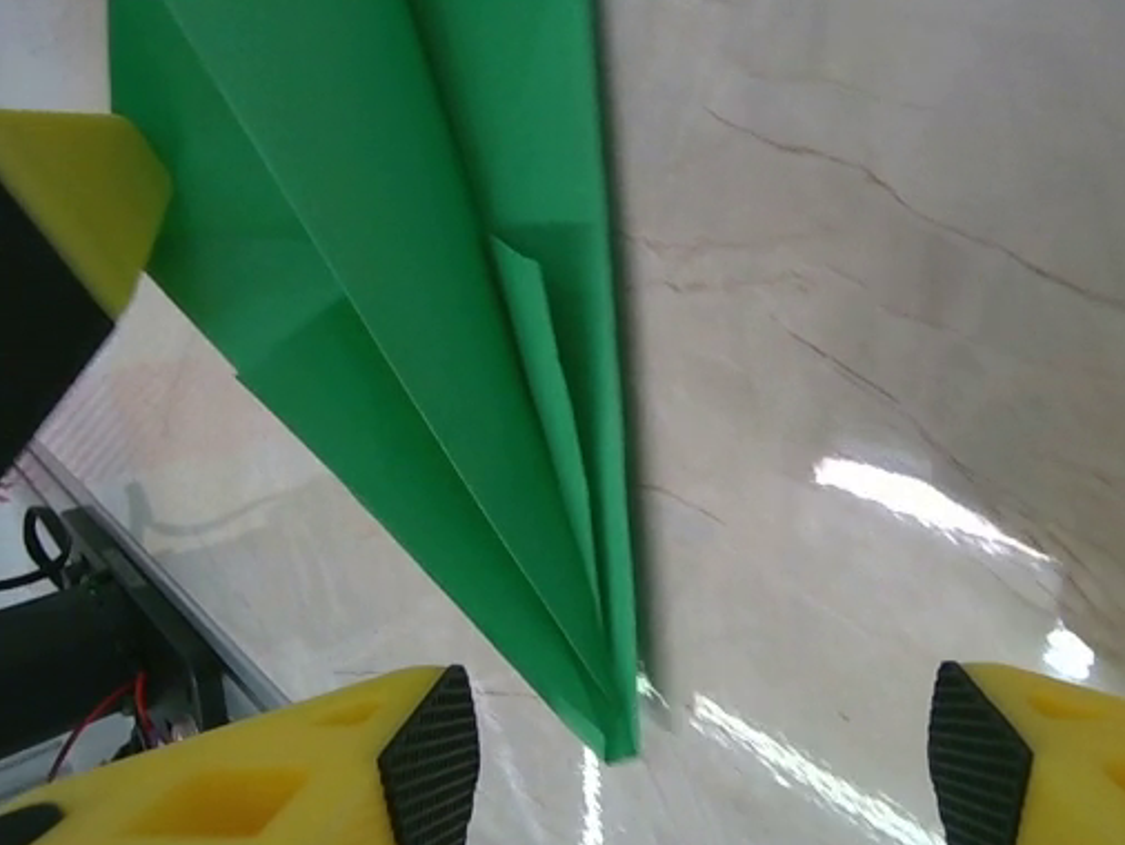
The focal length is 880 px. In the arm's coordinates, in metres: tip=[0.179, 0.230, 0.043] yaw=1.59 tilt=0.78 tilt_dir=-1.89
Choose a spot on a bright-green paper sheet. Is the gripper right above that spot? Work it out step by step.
Bright-green paper sheet: pixel (354, 65)
Going straight down, the gripper lands at: (878, 593)
Error right in the picture ≈ -0.083 m
Error up in the picture ≈ 0.074 m
Picture right, in the arm's axes = (cos(yaw), sin(yaw)) = (cos(1.59), sin(1.59)) = (-0.019, 1.000)
Picture up, in the arm's axes = (-sin(yaw), cos(yaw)) = (-1.000, -0.019)
Move = error right × picture right + error up × picture up = -0.083 × (-0.019, 1.000) + 0.074 × (-1.000, -0.019) = (-0.072, -0.084) m
Goal = tip + move = (0.179, 0.230) + (-0.072, -0.084) = (0.107, 0.146) m
Distance to move = √((-0.072)² + (-0.084)²) = 0.111 m
Lined up (within 0.02 m)? 0.111 ≥ 0.02, so no
